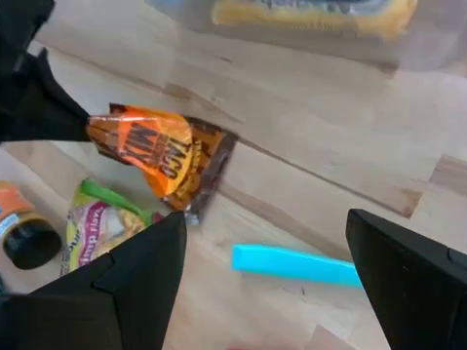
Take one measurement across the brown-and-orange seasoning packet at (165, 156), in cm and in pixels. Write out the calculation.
Actual size ≈ 12.0 cm
Edge pixels: (89, 123), (217, 180)
Apparent size = sqrt((217 - 89)^2 + (180 - 123)^2) = 140 px
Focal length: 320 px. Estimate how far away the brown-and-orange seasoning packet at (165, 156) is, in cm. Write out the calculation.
Depth = focal length * actual size / apparent size = 320 * 12.0 / 140 = 27.4 cm
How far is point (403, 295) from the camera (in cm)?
8.0
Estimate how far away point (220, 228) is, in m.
0.247
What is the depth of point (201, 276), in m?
0.252
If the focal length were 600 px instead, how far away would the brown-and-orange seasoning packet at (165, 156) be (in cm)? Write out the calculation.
Depth = focal length * actual size / apparent size = 600 * 12.0 / 140 = 51.4 cm
